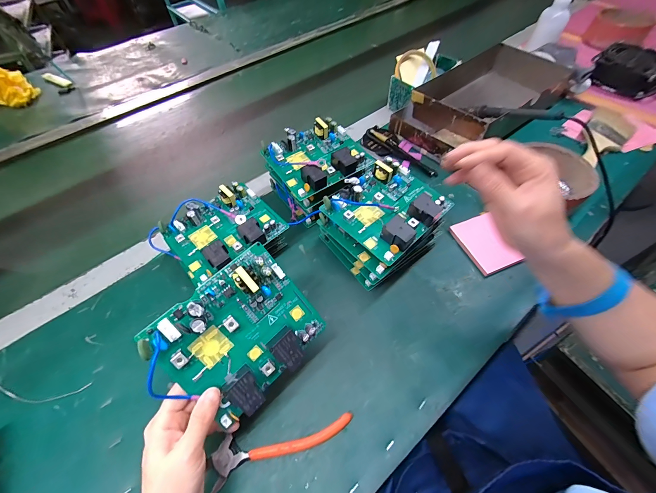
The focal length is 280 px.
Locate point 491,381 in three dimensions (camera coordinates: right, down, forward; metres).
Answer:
(0.273, 0.226, 0.475)

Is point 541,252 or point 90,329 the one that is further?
point 90,329

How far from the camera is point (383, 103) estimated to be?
604 millimetres

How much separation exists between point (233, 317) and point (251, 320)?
0.68 inches

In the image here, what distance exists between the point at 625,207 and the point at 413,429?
1.870 meters

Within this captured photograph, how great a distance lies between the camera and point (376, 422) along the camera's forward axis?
292 mm

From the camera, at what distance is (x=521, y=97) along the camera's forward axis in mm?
506

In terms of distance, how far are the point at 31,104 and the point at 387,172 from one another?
2.984ft

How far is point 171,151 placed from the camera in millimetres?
575

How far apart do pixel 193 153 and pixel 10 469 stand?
504 mm

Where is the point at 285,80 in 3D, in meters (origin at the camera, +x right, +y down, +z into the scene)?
(-0.104, -0.404, 0.689)

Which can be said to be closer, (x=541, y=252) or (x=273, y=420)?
(x=541, y=252)

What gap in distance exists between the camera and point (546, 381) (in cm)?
79.3

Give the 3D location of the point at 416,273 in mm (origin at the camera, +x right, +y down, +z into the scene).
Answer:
(121, 36, 387)

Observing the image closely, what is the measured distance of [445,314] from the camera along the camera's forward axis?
1.173 feet

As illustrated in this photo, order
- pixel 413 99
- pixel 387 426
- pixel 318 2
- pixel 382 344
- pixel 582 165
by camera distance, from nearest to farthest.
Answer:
pixel 387 426
pixel 382 344
pixel 582 165
pixel 413 99
pixel 318 2

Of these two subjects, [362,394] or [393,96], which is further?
[393,96]

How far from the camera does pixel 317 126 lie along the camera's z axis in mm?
424

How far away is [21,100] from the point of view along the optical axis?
0.686 m

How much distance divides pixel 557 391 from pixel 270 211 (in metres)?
0.919

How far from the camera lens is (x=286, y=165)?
404 millimetres

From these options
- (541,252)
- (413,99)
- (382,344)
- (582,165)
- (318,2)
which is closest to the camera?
(541,252)

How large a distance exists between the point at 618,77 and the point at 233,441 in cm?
92.7
